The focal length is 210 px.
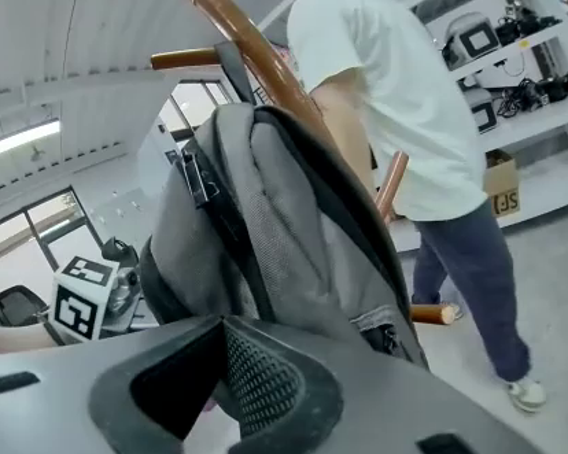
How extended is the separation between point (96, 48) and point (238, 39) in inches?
93.53

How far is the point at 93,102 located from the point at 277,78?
3052 mm

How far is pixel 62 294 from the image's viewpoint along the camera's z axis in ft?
0.409

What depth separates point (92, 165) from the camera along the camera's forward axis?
8.665ft

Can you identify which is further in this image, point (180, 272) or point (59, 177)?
point (59, 177)

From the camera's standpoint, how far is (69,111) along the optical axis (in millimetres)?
1398

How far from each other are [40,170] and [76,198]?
81.7 centimetres

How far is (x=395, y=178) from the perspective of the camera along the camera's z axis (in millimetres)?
218

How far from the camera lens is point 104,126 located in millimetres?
2210

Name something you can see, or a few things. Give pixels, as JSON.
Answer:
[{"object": "backpack", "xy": [269, 232]}]

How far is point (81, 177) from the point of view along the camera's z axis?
8.160ft

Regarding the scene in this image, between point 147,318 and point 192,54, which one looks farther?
point 147,318

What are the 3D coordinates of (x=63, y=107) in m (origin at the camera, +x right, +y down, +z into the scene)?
(-2.398, -1.404, 1.279)

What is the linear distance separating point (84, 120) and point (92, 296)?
3270 millimetres

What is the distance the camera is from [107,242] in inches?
49.41

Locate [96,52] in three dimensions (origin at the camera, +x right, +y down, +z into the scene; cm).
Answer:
(-165.0, -171.1, 106.0)

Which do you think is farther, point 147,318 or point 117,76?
point 117,76

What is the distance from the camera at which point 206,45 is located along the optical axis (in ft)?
6.610
